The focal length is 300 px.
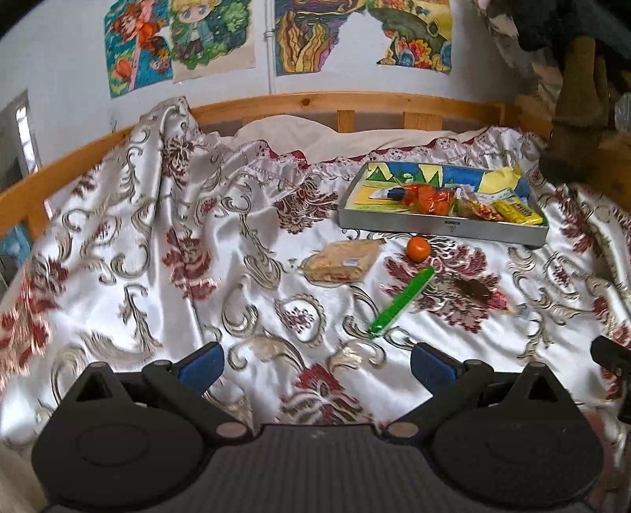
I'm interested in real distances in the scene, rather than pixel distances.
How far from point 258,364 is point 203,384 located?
5.80 inches

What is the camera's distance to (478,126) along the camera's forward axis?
717 millimetres

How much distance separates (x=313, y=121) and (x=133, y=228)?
0.569 metres

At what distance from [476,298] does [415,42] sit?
0.779m

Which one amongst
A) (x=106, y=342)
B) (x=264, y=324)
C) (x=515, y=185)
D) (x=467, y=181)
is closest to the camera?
(x=106, y=342)

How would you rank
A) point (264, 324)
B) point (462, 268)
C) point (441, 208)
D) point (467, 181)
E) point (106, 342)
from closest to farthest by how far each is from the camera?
point (106, 342) < point (264, 324) < point (462, 268) < point (441, 208) < point (467, 181)

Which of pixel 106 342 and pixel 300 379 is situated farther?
pixel 300 379

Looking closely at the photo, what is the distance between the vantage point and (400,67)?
0.679 meters

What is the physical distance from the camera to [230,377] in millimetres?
241

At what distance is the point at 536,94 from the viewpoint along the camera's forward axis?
1.684 feet

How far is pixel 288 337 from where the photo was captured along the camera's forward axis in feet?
0.870

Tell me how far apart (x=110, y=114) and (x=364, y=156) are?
2.796 feet

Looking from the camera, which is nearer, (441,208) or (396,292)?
(396,292)

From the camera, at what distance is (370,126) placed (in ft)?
2.418

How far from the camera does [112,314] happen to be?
0.243 m

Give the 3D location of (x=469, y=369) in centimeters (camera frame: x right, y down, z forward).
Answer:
(5.2, 3.3, 8.7)

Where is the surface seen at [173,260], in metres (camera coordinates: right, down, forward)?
(-0.190, -0.018, 0.351)

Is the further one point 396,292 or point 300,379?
point 396,292

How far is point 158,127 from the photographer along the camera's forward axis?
1.616 ft

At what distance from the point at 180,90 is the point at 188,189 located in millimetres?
427

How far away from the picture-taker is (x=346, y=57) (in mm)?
665

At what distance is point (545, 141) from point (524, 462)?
2.651 ft

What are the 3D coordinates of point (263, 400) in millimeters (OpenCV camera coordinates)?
(-46, 105, 224)
